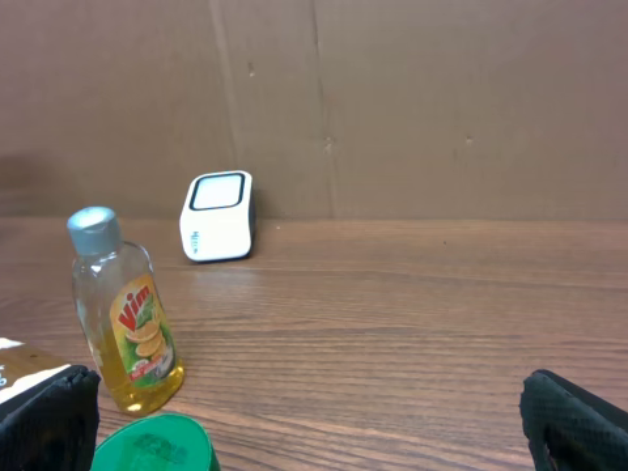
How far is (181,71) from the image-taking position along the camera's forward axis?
2.070 feet

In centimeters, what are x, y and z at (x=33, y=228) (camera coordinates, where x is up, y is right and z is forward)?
(1.3, -51.0, 77.3)

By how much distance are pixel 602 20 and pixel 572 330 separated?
343mm

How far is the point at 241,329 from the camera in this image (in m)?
0.429

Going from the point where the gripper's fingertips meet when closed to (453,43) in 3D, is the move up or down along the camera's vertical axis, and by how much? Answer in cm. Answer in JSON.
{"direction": "up", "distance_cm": 26.7}

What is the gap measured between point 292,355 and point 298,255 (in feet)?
0.635

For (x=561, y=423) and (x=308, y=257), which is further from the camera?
(x=308, y=257)

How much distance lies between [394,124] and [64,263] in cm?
50.8

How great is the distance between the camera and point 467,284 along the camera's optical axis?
455 mm

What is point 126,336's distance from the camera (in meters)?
0.311

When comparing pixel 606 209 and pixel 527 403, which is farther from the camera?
pixel 606 209

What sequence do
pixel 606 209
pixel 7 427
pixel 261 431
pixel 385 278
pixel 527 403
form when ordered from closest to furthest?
pixel 7 427 < pixel 527 403 < pixel 261 431 < pixel 385 278 < pixel 606 209

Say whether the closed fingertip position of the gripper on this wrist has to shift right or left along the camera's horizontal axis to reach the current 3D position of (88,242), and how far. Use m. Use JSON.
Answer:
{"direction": "left", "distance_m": 0.153}

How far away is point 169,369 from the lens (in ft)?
1.144

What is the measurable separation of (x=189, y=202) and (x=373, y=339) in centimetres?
32.3

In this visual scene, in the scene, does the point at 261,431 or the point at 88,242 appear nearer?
the point at 88,242

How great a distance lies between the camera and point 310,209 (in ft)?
2.185

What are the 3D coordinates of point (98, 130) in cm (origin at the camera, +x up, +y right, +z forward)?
(18.2, -37.0, 73.1)

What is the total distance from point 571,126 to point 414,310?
0.312 m

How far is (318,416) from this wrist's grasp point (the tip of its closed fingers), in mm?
246

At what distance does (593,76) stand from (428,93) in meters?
0.186

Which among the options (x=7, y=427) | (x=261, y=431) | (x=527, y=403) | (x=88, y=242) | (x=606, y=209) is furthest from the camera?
(x=606, y=209)

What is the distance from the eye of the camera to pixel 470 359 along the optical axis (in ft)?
1.162

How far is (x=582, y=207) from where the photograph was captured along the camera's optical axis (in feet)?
1.802

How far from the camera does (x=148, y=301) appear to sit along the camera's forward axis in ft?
1.062

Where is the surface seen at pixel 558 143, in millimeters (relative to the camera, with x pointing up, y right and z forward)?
(116, 306, 523)

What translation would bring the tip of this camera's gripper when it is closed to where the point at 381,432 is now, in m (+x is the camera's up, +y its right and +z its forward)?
(-0.106, 0.047, 0.206)
